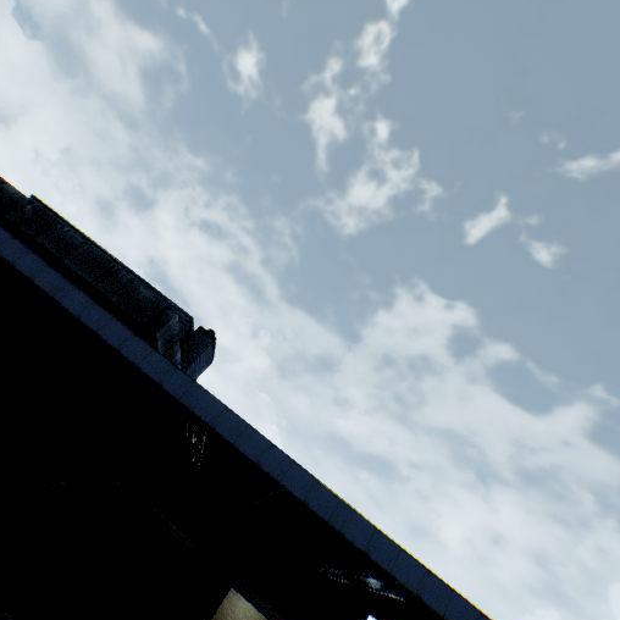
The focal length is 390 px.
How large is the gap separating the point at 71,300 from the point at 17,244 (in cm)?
152

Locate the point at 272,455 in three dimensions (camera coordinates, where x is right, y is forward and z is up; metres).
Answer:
(-0.59, 6.04, -2.26)

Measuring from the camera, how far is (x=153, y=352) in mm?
6318

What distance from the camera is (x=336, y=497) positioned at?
6.01 m

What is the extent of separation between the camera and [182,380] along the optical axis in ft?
20.4

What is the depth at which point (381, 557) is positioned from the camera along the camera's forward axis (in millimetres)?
5776

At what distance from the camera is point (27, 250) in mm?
6579

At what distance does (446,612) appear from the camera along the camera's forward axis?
5.67m

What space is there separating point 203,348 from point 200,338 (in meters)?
0.37

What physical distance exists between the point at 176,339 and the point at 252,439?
401 centimetres

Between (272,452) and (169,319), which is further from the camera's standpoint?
(169,319)

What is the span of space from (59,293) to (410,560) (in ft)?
22.9

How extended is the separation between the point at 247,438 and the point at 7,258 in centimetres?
513

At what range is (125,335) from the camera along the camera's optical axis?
20.8 ft

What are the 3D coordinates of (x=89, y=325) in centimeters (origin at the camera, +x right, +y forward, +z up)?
(-365, 625, -26)

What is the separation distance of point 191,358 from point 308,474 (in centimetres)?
757

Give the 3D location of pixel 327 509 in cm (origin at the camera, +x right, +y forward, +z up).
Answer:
(25, 589, -299)

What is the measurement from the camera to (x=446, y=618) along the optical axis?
563cm

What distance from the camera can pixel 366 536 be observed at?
231 inches
